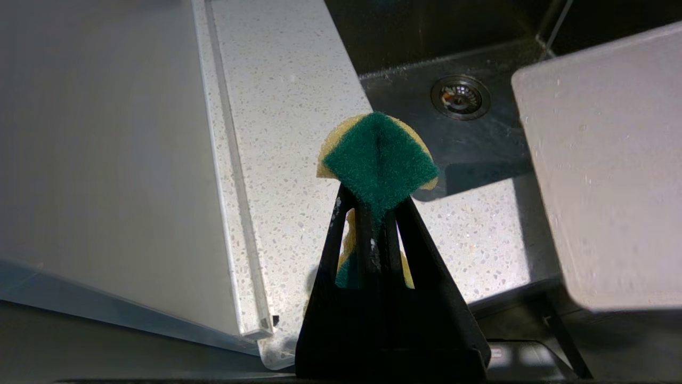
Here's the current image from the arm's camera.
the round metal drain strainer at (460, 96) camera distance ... 70 centimeters
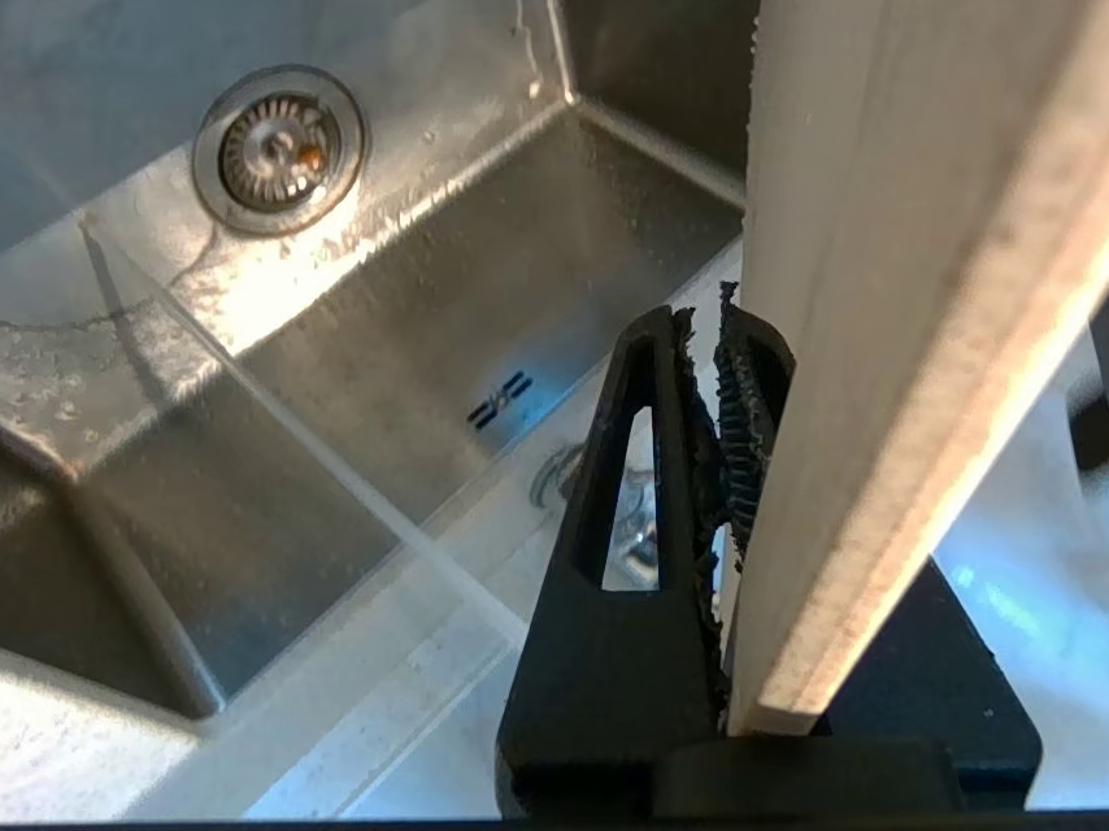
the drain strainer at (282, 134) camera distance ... 53 centimeters
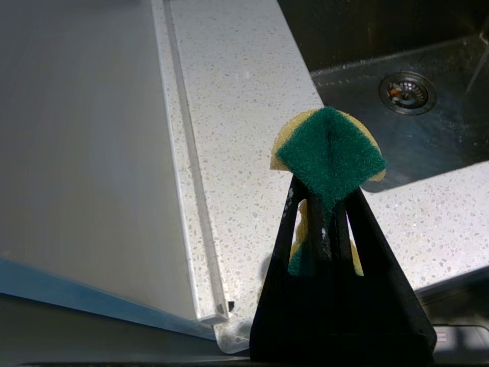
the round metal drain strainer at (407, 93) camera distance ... 70 centimeters
